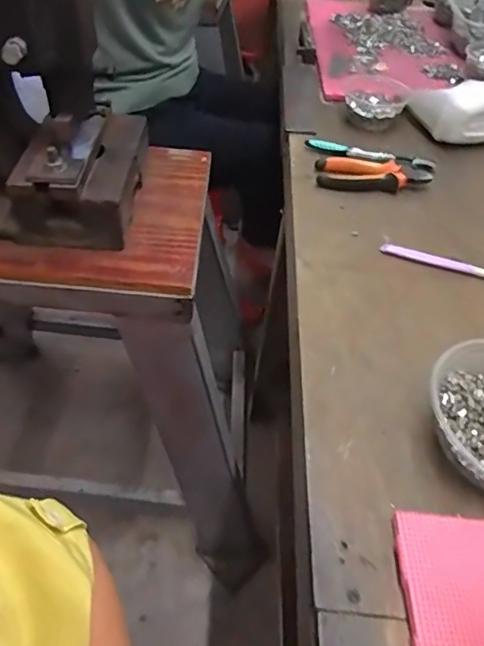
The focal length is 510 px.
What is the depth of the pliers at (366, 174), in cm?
70.6
